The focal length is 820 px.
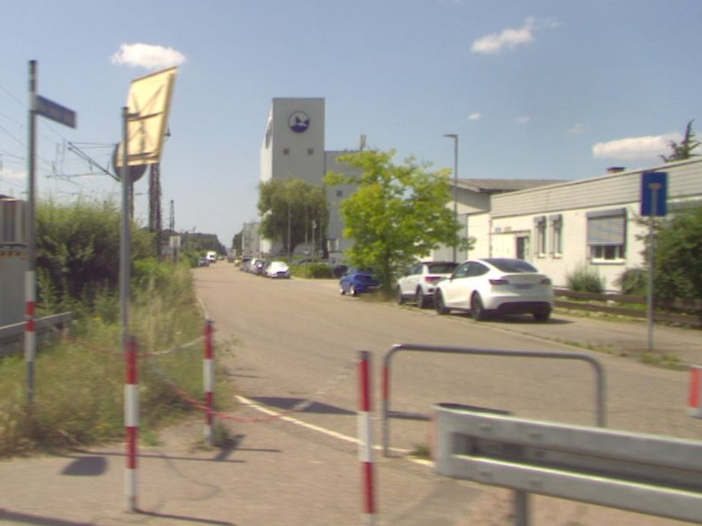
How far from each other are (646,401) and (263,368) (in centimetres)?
460

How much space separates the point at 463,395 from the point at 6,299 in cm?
674

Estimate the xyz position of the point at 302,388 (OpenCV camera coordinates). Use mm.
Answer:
(-592, 1422, 9794)

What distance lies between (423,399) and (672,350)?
8.12 meters

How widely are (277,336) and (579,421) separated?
8509 mm

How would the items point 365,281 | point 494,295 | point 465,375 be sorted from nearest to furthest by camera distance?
1. point 465,375
2. point 494,295
3. point 365,281

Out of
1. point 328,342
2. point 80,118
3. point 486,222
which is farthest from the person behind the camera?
point 486,222

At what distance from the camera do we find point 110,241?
49.4ft

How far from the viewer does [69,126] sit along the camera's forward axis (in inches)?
263

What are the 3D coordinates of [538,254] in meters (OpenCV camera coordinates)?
(8.20, -0.37, 39.67)

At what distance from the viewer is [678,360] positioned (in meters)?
14.0

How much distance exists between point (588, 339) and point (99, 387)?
13.2 meters

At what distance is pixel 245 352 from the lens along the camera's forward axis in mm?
13119

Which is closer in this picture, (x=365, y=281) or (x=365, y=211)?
(x=365, y=211)

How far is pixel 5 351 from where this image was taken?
26.8ft

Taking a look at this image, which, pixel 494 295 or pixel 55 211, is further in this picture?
pixel 494 295

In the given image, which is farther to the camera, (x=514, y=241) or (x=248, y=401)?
(x=514, y=241)

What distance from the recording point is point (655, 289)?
70.8ft

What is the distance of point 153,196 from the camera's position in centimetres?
6159

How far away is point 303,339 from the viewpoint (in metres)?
15.7

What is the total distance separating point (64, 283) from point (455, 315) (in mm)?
13923

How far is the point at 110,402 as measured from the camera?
678 centimetres

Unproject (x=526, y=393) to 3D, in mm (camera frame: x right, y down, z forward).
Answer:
(1983, 1461, 10204)
